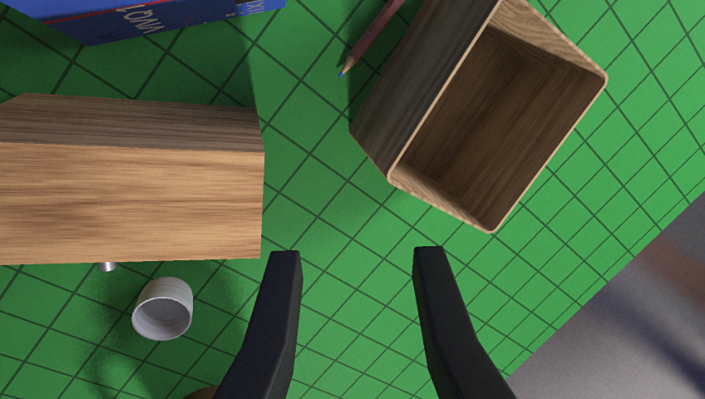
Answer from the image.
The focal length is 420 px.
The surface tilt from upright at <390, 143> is 0°.
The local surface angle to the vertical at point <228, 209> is 90°.
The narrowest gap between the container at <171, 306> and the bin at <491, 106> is 15cm.
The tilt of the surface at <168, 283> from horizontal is 85°.
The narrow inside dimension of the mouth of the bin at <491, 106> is 7cm.
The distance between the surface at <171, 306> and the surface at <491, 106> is 25cm.
